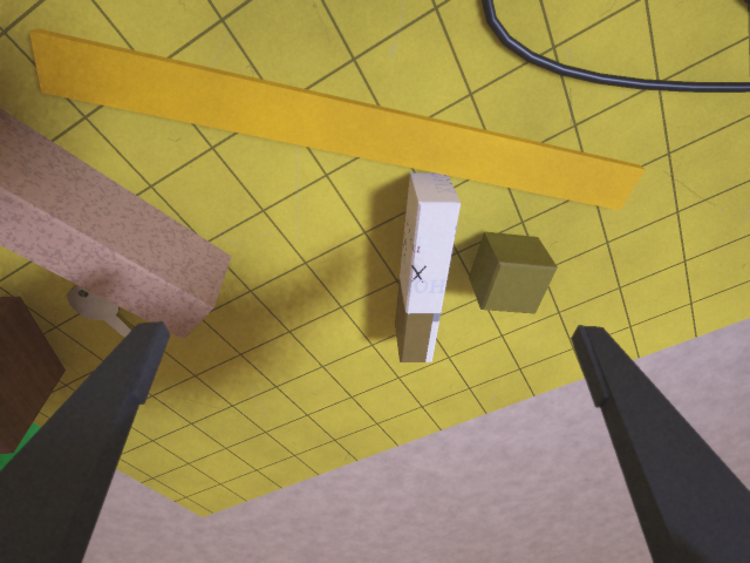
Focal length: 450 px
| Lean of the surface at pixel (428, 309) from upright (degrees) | 90° |
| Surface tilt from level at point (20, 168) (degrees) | 90° |
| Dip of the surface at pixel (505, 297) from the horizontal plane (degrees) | 0° |
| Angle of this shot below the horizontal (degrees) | 52° |
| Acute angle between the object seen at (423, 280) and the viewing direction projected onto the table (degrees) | 7° |
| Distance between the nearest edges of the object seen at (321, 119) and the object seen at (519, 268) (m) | 0.020 m |
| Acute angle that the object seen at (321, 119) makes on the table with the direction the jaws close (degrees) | 13° |
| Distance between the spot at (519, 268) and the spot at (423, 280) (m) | 0.036 m |
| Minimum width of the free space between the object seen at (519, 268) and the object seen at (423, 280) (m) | 0.016 m |
